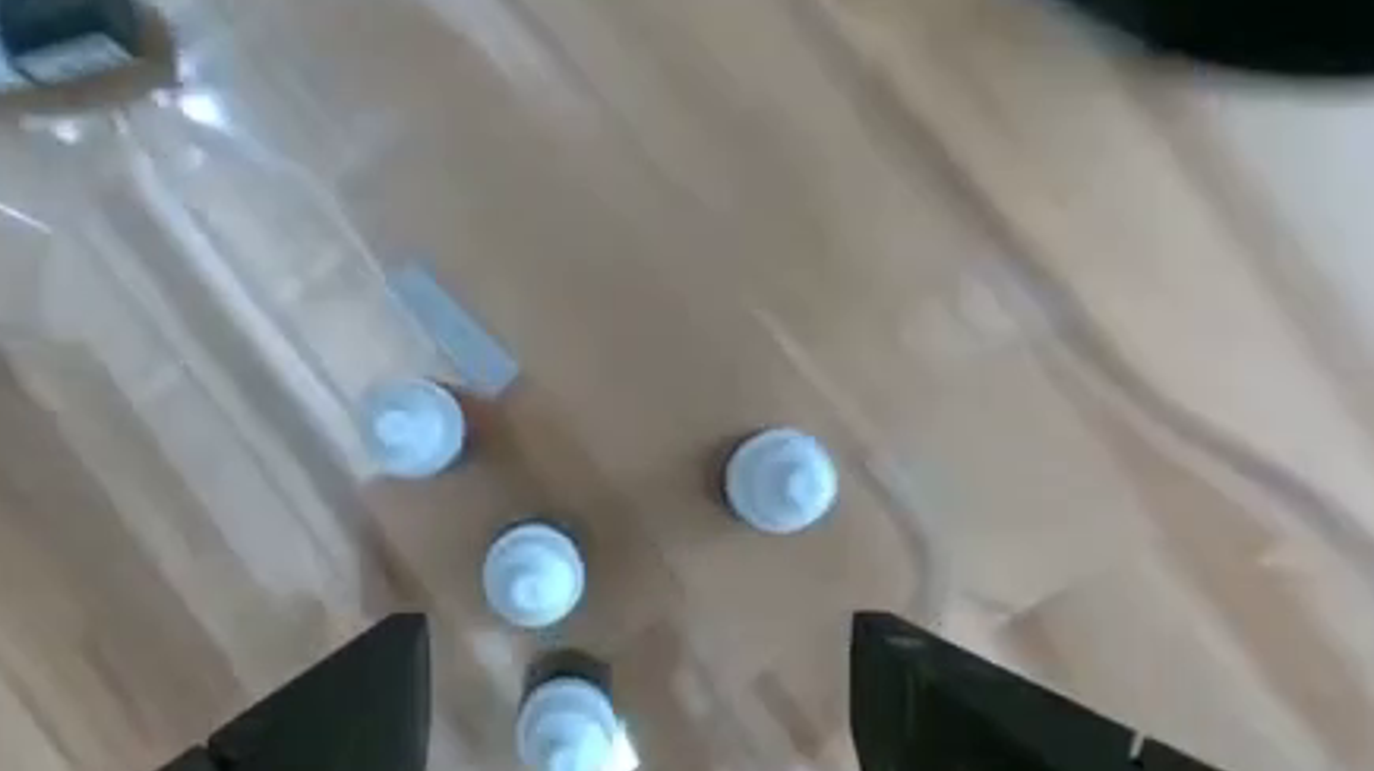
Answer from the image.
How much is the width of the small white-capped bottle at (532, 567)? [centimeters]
Roughly 1.7 centimeters
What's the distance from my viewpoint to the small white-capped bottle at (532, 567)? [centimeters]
Roughly 17.3 centimeters
